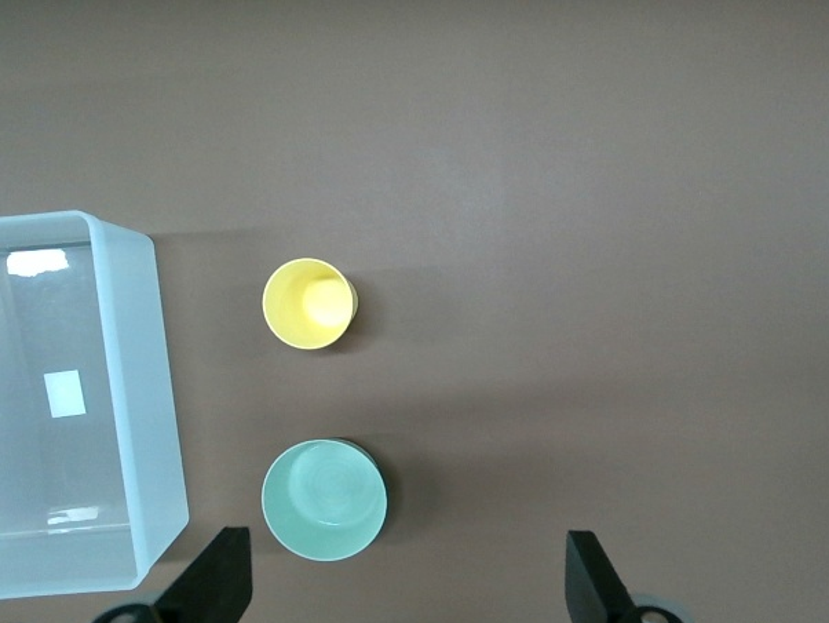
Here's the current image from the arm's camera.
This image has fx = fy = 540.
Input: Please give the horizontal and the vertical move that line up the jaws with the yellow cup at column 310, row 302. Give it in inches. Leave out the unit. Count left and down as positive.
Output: [4.9, -2.5]
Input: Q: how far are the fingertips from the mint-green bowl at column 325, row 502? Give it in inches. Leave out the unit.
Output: 16.7
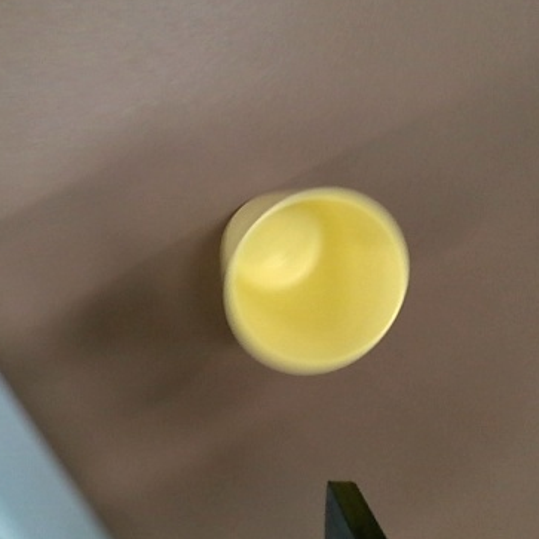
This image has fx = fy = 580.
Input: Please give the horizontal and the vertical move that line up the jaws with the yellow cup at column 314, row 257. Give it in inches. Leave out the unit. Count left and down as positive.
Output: [-3.0, -2.2]
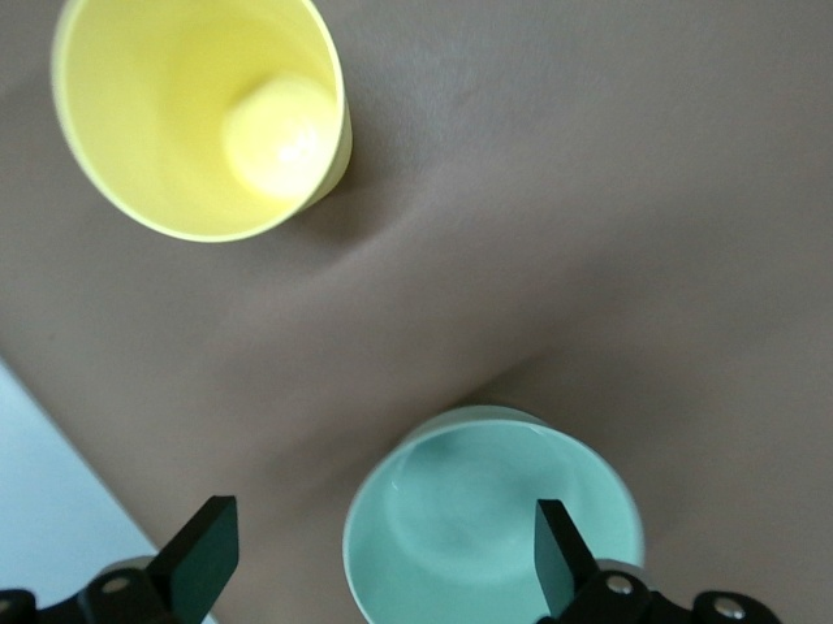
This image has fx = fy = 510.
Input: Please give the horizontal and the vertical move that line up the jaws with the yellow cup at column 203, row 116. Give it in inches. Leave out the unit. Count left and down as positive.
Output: [2.9, -5.4]
